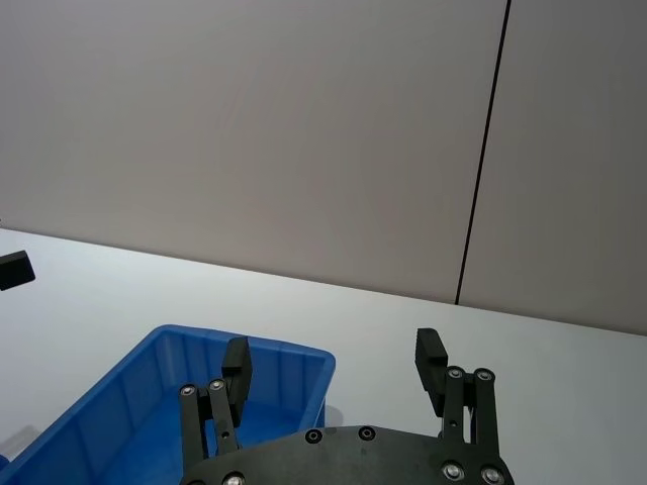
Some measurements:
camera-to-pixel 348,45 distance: 0.489 m
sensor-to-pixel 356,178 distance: 0.548 m
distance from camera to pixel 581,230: 0.483 m
